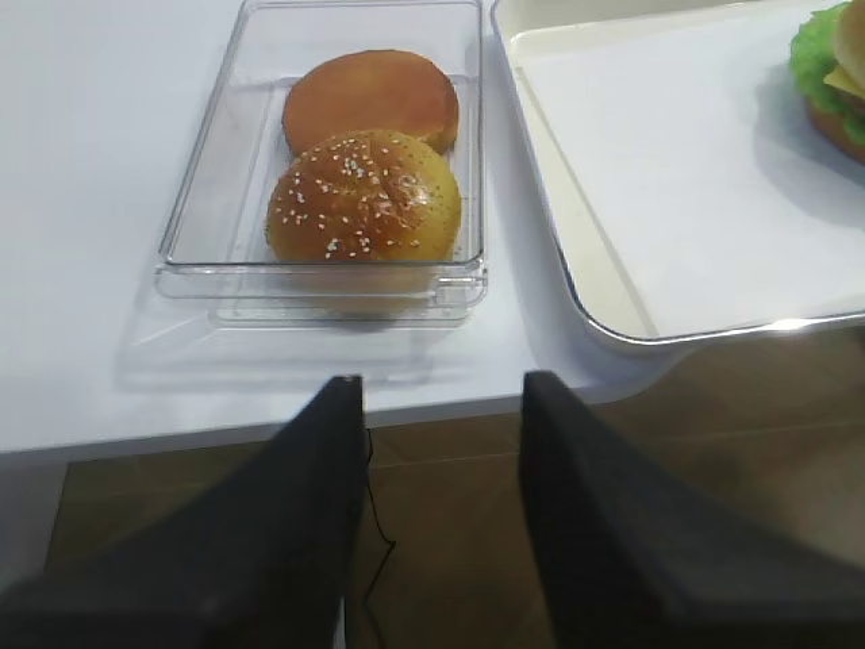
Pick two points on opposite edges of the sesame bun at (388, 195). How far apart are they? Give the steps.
True size ≈ 8.7 cm
Edges: (272, 195), (460, 195)
Size in pixels = 460 - 272 = 188 px
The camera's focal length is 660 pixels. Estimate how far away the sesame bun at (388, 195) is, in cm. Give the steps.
Depth = focal length · true size / size in pixels = 660 · 8.7 / 188 = 30.5 cm
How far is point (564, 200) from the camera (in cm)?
33.7
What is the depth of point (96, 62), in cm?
42.5
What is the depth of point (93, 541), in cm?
104.9
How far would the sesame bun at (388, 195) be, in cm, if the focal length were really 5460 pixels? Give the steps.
Depth = focal length · true size / size in pixels = 5460 · 8.7 / 188 = 252.7 cm
